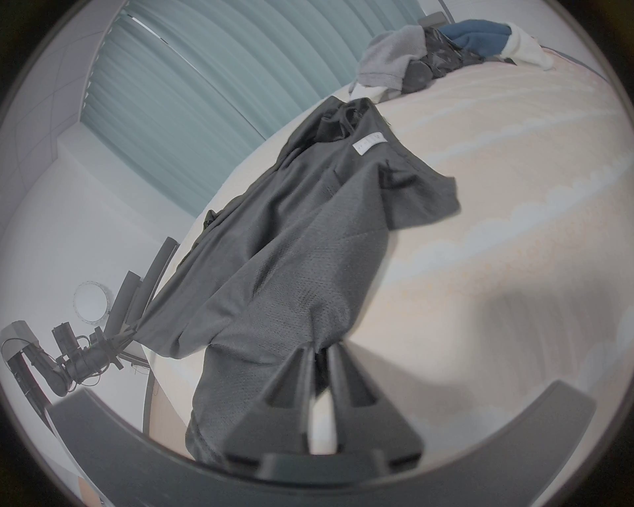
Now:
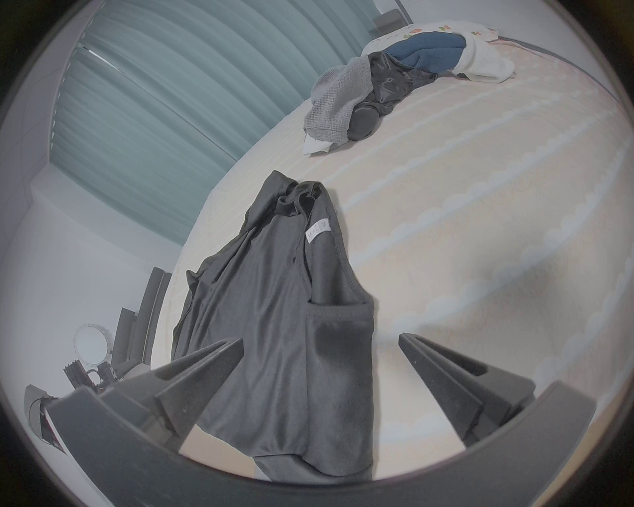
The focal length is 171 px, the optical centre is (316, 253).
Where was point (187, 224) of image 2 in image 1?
[207, 199]
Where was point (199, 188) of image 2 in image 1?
[225, 164]
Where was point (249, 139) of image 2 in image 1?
[280, 120]
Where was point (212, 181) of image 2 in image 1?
[239, 159]
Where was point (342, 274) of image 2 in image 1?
[419, 169]
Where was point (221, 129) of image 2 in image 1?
[256, 107]
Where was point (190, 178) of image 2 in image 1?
[217, 152]
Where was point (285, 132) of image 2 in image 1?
hidden
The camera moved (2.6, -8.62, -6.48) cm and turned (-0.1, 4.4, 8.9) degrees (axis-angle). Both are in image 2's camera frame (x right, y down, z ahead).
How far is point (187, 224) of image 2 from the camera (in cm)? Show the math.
Match in image 1: (207, 199)
Lens distortion: too large to triangulate
Depth ≈ 185.1 cm
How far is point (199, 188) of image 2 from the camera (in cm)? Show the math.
Match in image 1: (225, 164)
Lens distortion: too large to triangulate
Depth ≈ 150.3 cm
